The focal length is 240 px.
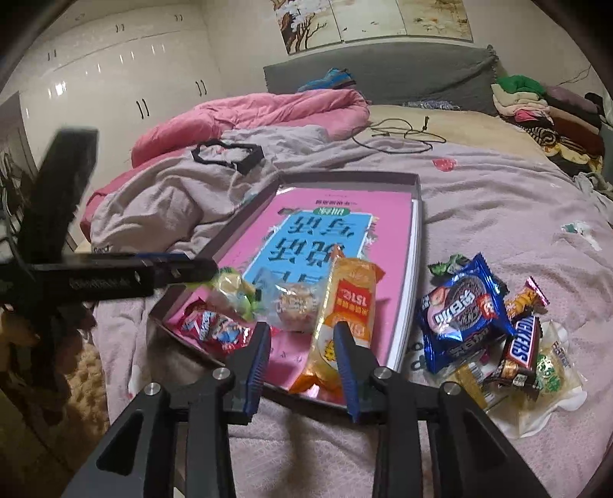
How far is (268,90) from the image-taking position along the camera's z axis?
188.3cm

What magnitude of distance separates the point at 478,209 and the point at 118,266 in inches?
14.46

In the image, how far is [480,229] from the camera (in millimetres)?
219

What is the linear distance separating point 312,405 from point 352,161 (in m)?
0.45

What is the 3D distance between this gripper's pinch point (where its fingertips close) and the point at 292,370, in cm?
5.1

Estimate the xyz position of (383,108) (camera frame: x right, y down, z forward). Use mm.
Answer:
(542, -1088, 1269)

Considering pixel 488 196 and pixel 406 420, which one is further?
pixel 488 196

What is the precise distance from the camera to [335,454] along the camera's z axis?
0.356ft

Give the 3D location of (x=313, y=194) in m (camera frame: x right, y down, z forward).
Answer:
(0.015, -0.111, 0.345)

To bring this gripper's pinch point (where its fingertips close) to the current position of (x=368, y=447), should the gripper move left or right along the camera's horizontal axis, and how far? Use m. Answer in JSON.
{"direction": "right", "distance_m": 0.038}

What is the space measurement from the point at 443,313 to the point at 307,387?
10.6cm

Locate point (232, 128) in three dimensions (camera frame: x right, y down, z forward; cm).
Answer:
(-26.1, -50.9, 72.5)

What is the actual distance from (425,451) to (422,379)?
53 mm

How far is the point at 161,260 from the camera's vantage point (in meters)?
0.13

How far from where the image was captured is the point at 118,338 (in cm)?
23.1

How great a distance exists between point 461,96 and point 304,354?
207.2cm

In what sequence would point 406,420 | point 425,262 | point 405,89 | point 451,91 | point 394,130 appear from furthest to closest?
point 405,89 > point 451,91 > point 394,130 > point 425,262 > point 406,420

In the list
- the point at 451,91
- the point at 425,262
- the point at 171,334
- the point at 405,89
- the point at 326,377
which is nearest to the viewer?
the point at 326,377

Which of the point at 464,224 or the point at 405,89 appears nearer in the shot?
the point at 464,224

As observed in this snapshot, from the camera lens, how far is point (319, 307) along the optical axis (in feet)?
0.50

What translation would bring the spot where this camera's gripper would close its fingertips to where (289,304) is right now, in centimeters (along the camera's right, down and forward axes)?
(-1.1, -1.1, 3.1)

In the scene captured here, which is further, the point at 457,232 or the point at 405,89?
the point at 405,89

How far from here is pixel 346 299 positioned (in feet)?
0.47

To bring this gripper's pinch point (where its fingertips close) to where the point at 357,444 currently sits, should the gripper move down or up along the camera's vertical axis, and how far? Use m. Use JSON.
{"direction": "down", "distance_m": 0.070}

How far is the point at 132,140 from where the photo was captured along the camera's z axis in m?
1.48

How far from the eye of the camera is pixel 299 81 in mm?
1703

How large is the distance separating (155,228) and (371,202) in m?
0.34
